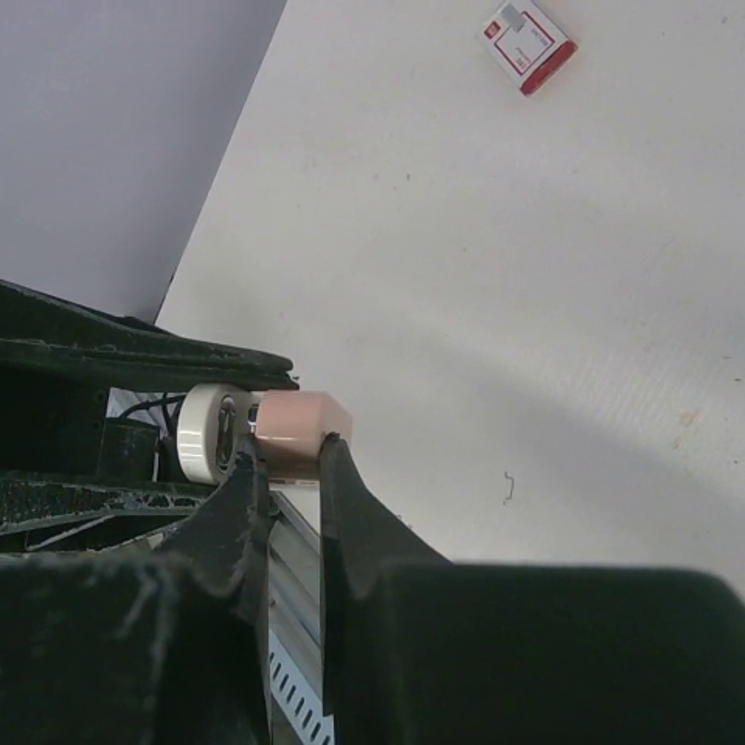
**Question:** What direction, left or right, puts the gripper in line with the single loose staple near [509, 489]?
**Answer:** Right.

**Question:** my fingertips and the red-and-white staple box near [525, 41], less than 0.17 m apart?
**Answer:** no

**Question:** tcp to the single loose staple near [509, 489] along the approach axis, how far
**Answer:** Close to 9.5 cm.

